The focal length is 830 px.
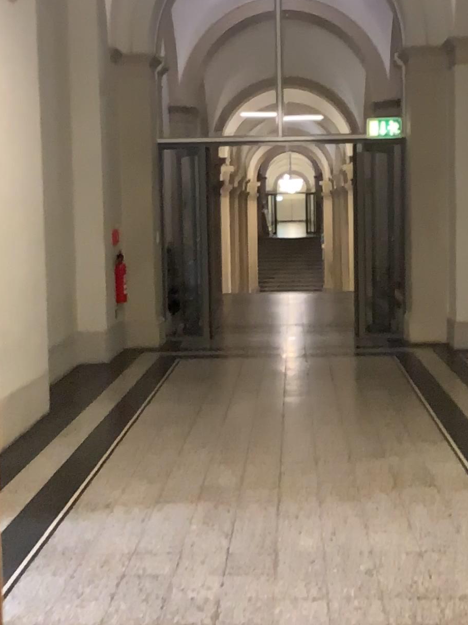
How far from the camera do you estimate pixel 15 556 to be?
3.58 metres

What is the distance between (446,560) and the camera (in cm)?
341

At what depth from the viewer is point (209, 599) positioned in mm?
3155

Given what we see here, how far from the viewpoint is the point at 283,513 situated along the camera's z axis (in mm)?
3984

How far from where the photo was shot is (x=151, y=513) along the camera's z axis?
13.2ft

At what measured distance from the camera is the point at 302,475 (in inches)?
178
